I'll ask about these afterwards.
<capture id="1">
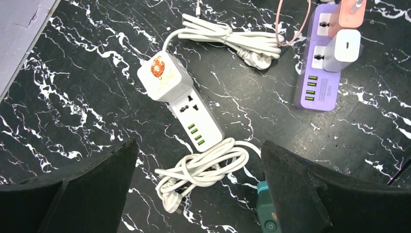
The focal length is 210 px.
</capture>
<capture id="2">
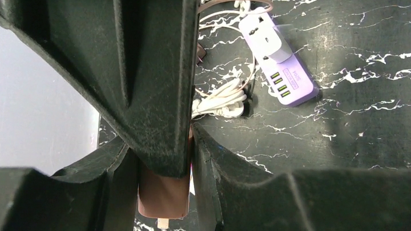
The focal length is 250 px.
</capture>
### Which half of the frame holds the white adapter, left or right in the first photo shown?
right

